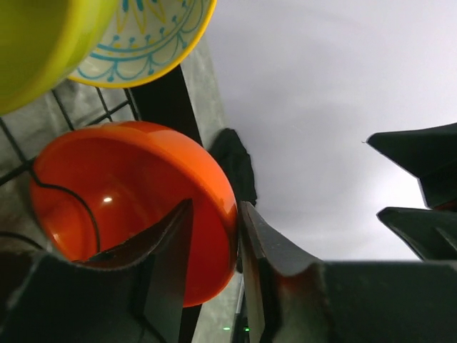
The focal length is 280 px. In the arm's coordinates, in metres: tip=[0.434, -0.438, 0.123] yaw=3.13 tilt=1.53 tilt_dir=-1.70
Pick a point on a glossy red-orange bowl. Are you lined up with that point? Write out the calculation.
Glossy red-orange bowl: pixel (132, 171)
Where the gripper would land if lowered straight down: (97, 221)
Offset right in the image: about -0.010 m (measured parallel to the ground, though from here the point appears right of the landing spot)
Offset up in the image: about 0.024 m
Image right, in the arm's axes = (cos(yaw), sin(yaw)) = (cos(3.13), sin(3.13)) = (-1.000, 0.012)
Image up, in the arm's axes = (-sin(yaw), cos(yaw)) = (-0.012, -1.000)
Move = offset right * image right + offset up * image up = -0.010 * (-1.000, 0.012) + 0.024 * (-0.012, -1.000) = (0.010, -0.024) m
Target = tip + move = (0.434, -0.438) + (0.010, -0.024) = (0.444, -0.462) m
Length of the move = sqrt(0.010^2 + (-0.024)^2) = 0.026 m
Lined up (within 0.02 m)? 0.026 >= 0.02, so no
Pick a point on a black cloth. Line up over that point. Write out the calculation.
Black cloth: pixel (227, 149)
Where the gripper would land if lowered straight down: (97, 221)
Offset right in the image: about 0.255 m
Offset up in the image: about 0.240 m
Image right, in the arm's axes = (cos(yaw), sin(yaw)) = (cos(3.13), sin(3.13)) = (-1.000, 0.012)
Image up, in the arm's axes = (-sin(yaw), cos(yaw)) = (-0.012, -1.000)
Move = offset right * image right + offset up * image up = 0.255 * (-1.000, 0.012) + 0.240 * (-0.012, -1.000) = (-0.258, -0.237) m
Target = tip + move = (0.434, -0.438) + (-0.258, -0.237) = (0.176, -0.675) m
Length of the move = sqrt((-0.258)^2 + (-0.237)^2) = 0.350 m
Lined up before moving (within 0.02 m)? 0.350 >= 0.02, so no
